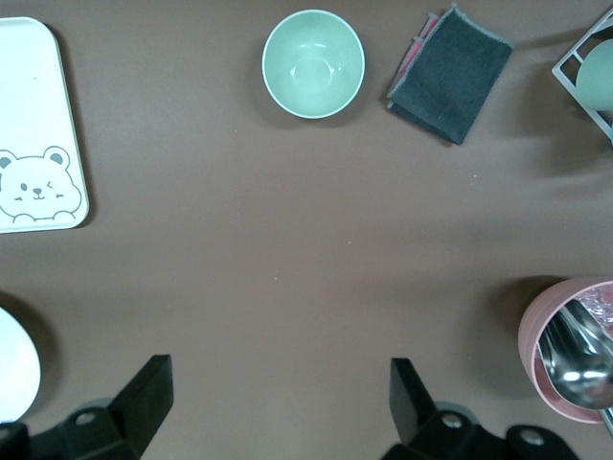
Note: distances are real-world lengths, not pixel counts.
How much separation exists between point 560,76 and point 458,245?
10.23 inches

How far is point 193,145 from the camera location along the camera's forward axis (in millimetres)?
500

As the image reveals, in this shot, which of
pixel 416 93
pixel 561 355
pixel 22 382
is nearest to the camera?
pixel 416 93

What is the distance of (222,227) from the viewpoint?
0.523 meters

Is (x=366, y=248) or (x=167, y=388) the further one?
(x=366, y=248)

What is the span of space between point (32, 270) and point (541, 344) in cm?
73.8

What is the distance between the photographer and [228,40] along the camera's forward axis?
0.475m

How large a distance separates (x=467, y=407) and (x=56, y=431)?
62.3 centimetres

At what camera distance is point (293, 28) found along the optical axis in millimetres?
454

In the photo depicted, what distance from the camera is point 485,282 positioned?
1.783 feet

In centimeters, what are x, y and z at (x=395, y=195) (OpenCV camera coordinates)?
(12.0, -5.1, 51.7)

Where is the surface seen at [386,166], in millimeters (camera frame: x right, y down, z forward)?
(106, -89, 509)

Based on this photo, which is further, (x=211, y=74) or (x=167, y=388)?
(x=211, y=74)

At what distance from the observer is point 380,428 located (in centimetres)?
59.0

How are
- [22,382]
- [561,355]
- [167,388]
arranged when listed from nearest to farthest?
[167,388] → [561,355] → [22,382]

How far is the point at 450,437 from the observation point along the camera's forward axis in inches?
3.82

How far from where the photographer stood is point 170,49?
18.74 inches

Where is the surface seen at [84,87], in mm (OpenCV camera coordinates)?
(-295, -190, 484)

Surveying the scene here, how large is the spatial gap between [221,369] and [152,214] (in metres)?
0.256

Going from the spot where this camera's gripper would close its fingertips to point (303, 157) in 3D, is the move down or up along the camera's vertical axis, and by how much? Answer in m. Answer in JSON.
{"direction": "up", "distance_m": 0.160}

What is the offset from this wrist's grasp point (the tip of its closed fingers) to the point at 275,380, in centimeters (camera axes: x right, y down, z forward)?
(-4.1, 17.1, 40.8)

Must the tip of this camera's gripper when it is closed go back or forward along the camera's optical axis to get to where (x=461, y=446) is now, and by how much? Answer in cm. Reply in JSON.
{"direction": "back", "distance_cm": 7.0}

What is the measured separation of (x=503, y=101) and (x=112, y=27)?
520 millimetres

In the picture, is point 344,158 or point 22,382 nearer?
point 344,158

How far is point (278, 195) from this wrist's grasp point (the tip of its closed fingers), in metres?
0.370

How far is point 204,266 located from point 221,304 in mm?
61

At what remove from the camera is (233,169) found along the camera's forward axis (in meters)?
0.507
